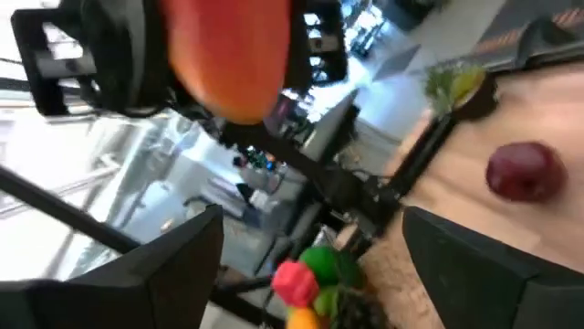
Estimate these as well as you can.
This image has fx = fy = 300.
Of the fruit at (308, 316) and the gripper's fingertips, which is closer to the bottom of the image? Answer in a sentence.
The fruit at (308, 316) is nearer the bottom of the image than the gripper's fingertips.

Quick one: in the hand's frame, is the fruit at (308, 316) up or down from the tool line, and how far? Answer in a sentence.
Shift 0.306 m down to line up.

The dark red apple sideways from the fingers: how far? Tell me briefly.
About 0.258 m right.

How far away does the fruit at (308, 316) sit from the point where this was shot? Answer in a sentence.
I'd estimate 0.438 m.

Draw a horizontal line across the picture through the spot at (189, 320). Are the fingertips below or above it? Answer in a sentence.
The fingertips appear above the spot at (189, 320) in the picture.

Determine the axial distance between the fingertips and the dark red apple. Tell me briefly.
0.215 m in the pointing direction.

